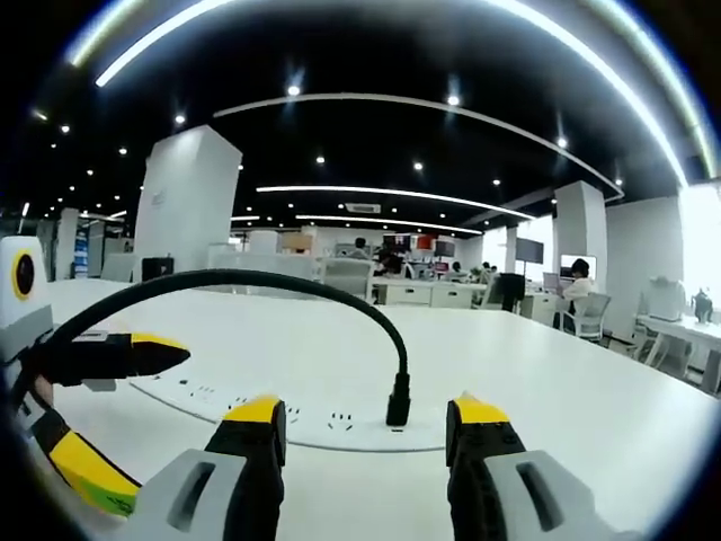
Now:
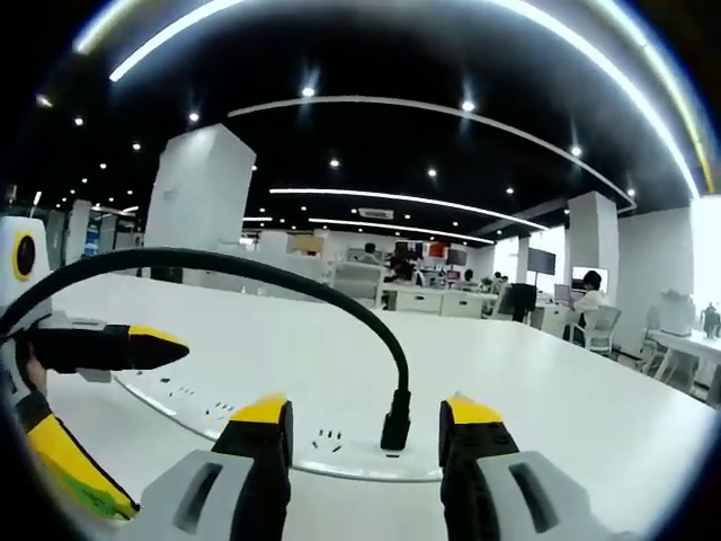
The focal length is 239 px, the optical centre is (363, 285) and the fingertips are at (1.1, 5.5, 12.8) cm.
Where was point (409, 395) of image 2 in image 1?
[408, 377]
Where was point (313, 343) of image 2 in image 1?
[315, 338]
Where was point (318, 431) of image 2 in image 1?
[331, 414]
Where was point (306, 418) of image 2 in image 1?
[318, 404]
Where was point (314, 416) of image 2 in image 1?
[325, 402]
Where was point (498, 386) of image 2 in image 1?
[491, 371]
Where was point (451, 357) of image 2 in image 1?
[445, 346]
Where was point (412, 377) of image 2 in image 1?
[410, 364]
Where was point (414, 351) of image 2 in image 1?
[409, 341]
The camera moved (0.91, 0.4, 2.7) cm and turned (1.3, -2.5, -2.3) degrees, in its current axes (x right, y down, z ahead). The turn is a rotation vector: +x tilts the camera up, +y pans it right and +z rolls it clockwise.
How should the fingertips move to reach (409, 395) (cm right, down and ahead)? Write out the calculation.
In image 1: (408, 377)
Lens distortion: too large to triangulate
Depth by eye ~ 13.1 cm
Right of the camera ~ 2.8 cm
Down from the camera ~ 6.6 cm
Offset = (right, down, depth) - fingertips = (2.8, 6.6, 13.1) - (1.1, 5.5, 12.8) = (1.7, 1.1, 0.3) cm
Between the fingers? maybe
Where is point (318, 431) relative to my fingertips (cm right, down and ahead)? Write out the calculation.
In image 1: (331, 414)
Lens distortion: too large to triangulate
Depth by eye ~ 15.0 cm
Right of the camera ~ -3.3 cm
Down from the camera ~ 10.7 cm
Offset = (right, down, depth) - fingertips = (-3.3, 10.7, 15.0) - (1.1, 5.5, 12.8) = (-4.4, 5.2, 2.2) cm
Between the fingers? no
